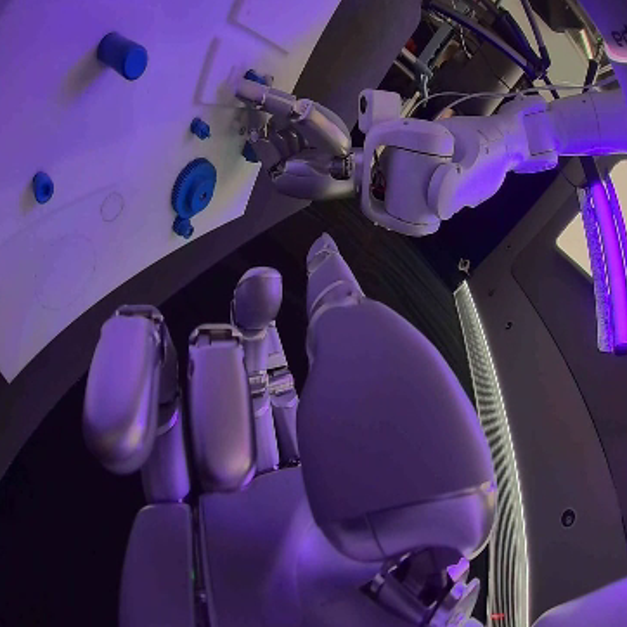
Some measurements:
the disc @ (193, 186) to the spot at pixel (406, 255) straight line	91 in
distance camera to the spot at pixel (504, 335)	65 in
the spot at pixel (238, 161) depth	11 in
